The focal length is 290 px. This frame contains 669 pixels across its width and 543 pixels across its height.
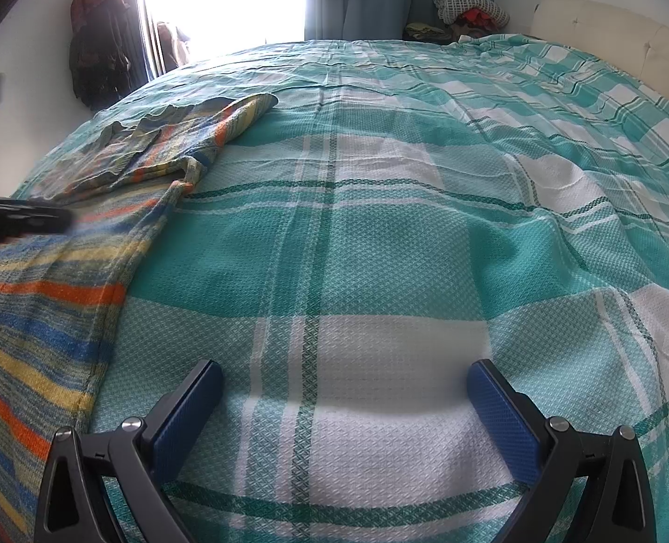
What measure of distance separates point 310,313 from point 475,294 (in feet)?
0.222

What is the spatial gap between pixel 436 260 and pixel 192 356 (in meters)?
0.108

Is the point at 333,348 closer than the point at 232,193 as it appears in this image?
Yes

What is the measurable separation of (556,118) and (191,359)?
21.07 inches

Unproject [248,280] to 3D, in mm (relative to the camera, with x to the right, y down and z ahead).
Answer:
(-36, 3, 117)

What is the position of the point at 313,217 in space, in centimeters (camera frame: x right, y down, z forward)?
(-1.1, -2.8, 14.5)

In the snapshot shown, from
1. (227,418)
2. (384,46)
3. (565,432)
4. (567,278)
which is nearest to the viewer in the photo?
(565,432)

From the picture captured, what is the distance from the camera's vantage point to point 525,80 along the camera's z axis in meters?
0.478

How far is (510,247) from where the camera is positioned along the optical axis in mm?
129

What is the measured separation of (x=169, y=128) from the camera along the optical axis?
266mm

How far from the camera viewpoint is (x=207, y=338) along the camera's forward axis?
10.1 cm

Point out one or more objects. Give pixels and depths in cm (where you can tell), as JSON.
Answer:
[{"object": "window", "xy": [228, 1]}, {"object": "garment", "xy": [36, 323]}, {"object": "teal-and-white checked bedspread", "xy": [386, 248], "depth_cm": 12.6}, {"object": "padded headboard", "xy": [620, 38]}]

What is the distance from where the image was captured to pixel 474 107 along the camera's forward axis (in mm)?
305

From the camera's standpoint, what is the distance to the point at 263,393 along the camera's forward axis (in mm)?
90

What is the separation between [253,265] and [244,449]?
7.5cm

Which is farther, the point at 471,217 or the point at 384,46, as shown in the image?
the point at 384,46

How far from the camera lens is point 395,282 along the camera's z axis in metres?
0.112

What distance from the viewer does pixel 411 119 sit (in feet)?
0.821
